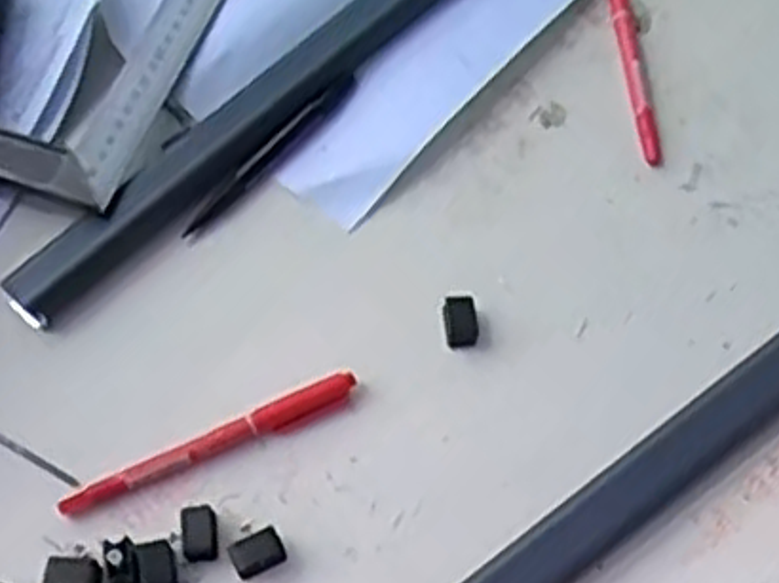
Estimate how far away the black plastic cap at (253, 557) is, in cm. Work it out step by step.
Edge pixels: (231, 564), (282, 541)
Physical size parallel to the image plane ≈ 2.4 cm
Size in pixels = √((282 - 231)² + (564 - 541)²) = 56 px
Focal length ≈ 1150 px
Depth = focal length · physical size / size in pixels = 1150 · 2.4 / 56 = 49.3 cm
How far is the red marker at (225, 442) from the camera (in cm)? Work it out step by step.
Edge pixels: (63, 515), (358, 381)
Physical size parallel to the image plane ≈ 14.4 cm
Size in pixels = √((358 - 63)² + (515 - 381)²) = 324 px
Depth = focal length · physical size / size in pixels = 1150 · 14.4 / 324 = 51.1 cm
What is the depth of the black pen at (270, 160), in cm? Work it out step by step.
Edge pixels: (182, 235), (354, 75)
Physical size parallel to the image plane ≈ 11.8 cm
Size in pixels = √((354 - 182)² + (235 - 75)²) = 235 px
Depth = focal length · physical size / size in pixels = 1150 · 11.8 / 235 = 57.7 cm
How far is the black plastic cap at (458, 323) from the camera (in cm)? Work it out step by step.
Edge pixels: (457, 295), (464, 350)
Physical size parallel to the image plane ≈ 2.6 cm
Size in pixels = √((464 - 457)² + (350 - 295)²) = 55 px
Depth = focal length · physical size / size in pixels = 1150 · 2.6 / 55 = 54.4 cm
